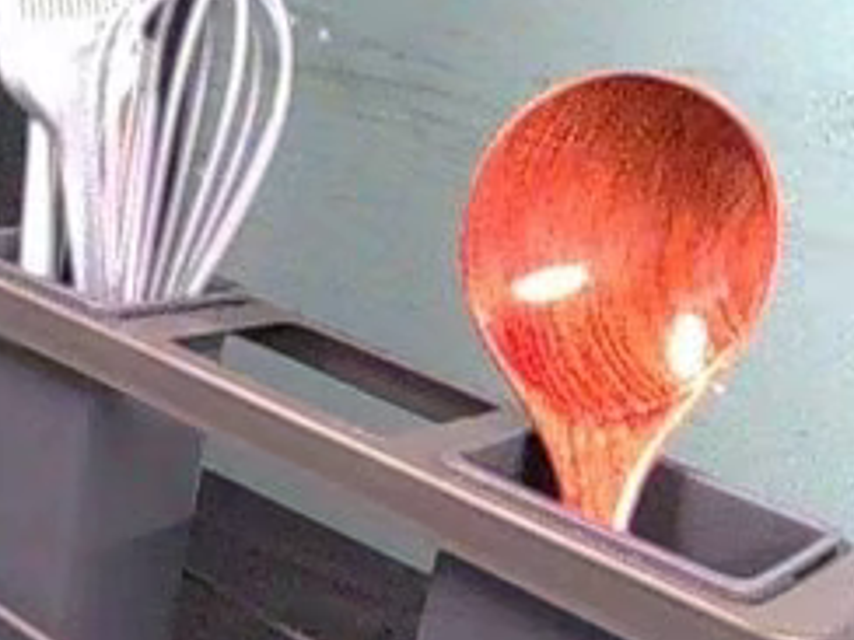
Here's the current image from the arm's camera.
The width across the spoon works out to 2.4 inches.
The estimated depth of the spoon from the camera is 10.9 inches.
